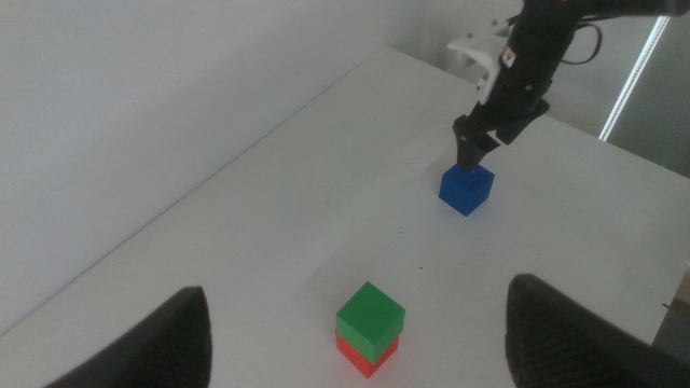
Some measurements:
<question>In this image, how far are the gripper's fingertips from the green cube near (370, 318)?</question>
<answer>14.8in</answer>
